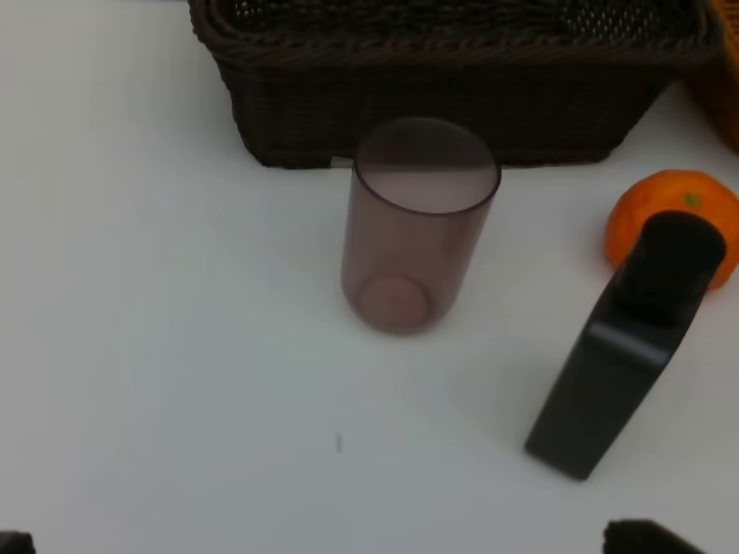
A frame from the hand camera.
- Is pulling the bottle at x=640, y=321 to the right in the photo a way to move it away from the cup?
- yes
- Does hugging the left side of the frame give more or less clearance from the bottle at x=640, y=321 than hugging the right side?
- more
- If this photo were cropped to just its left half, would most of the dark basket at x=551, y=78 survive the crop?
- no
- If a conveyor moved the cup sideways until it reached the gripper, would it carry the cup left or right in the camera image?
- left
